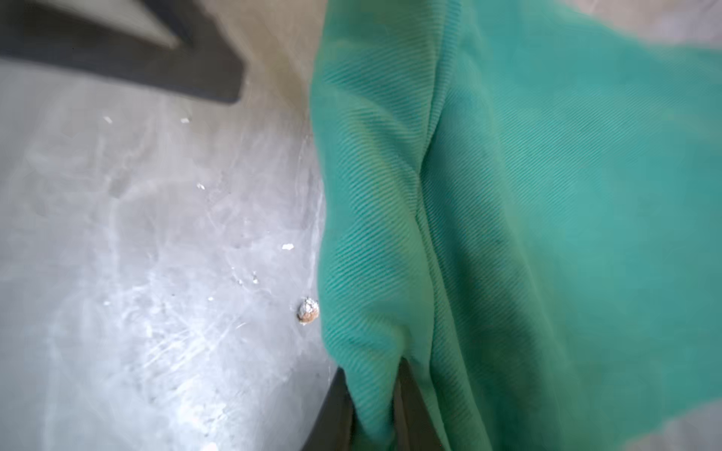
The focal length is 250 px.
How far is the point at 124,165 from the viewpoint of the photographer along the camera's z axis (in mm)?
110

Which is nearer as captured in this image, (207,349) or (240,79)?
(207,349)

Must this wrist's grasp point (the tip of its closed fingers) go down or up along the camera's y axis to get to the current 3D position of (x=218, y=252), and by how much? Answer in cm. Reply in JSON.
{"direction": "up", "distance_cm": 4.0}

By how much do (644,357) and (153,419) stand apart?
8.43 inches

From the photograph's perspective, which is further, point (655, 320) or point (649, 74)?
point (649, 74)

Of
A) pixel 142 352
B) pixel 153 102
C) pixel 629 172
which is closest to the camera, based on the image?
pixel 142 352

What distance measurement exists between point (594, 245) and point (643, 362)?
54 millimetres

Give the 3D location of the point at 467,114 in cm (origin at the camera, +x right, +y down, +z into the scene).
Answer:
(4.8, -4.9, 11.9)

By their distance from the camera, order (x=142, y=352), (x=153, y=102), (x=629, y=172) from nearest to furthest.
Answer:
(x=142, y=352) < (x=153, y=102) < (x=629, y=172)

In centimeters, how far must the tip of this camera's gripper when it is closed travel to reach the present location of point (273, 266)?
5.6

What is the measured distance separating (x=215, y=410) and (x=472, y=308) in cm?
11.1

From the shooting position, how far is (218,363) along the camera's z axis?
0.333 feet

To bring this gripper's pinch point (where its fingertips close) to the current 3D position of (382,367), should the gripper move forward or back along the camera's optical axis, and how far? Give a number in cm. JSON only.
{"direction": "back", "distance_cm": 2.5}

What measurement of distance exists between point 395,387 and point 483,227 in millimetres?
72

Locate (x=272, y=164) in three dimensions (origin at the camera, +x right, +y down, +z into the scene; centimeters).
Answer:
(-4.5, -2.8, 12.4)

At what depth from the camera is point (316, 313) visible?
0.114 meters

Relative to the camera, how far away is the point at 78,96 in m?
0.112

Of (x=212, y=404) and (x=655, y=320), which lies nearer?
(x=212, y=404)

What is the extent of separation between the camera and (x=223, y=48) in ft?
0.430

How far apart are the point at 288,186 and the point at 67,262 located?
0.088m

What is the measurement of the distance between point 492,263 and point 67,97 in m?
0.198

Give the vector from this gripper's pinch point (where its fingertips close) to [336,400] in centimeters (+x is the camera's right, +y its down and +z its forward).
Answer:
(-0.9, -0.5, -2.3)

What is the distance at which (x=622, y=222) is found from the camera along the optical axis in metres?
0.134

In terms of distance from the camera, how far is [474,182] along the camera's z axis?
11.4 centimetres

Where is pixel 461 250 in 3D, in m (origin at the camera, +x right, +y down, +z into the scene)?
(0.043, 0.010, 0.113)

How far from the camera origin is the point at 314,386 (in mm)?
107

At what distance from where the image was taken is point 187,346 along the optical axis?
101mm
